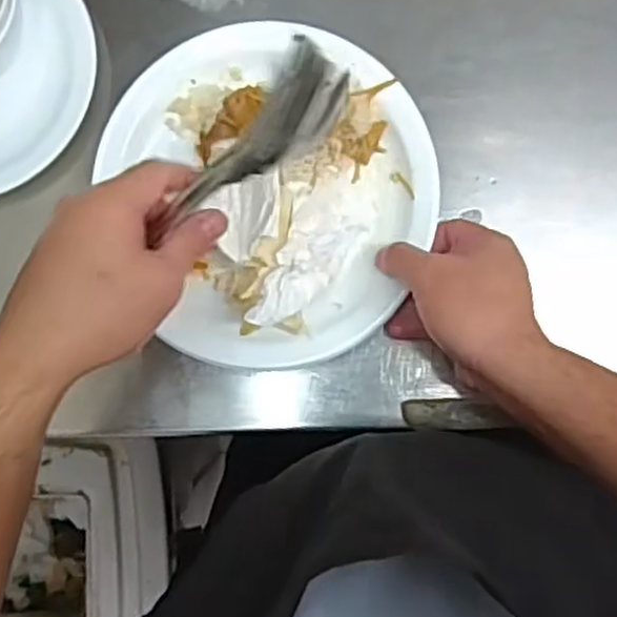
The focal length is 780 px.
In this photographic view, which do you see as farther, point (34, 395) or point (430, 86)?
point (430, 86)

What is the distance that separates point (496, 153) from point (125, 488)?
454 mm

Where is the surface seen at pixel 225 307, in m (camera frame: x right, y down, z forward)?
(-0.056, -0.001, 0.531)

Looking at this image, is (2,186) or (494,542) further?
(2,186)

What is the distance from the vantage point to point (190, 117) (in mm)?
536

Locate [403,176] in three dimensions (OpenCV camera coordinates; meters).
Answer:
(0.063, -0.089, 0.519)

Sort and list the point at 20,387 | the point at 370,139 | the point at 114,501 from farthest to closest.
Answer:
the point at 114,501, the point at 370,139, the point at 20,387

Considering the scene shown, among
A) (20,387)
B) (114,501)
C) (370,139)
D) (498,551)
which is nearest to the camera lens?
(498,551)

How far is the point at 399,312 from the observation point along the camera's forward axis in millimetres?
522

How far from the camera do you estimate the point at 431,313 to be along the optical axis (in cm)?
45.3

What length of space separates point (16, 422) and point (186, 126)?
256 mm

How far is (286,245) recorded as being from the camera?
50.9cm

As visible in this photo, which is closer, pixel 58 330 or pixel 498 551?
pixel 498 551

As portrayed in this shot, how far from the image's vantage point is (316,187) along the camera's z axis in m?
0.527

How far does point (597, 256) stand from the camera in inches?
20.96

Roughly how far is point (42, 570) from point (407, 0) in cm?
97.7

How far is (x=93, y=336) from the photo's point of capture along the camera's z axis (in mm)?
376

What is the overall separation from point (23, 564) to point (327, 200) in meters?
0.884

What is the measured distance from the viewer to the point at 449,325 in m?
0.443

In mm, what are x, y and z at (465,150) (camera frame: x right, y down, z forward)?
(112, -113, 553)

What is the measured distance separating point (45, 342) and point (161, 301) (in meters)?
0.058

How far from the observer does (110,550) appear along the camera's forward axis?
73.2cm

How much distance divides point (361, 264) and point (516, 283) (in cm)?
10.6
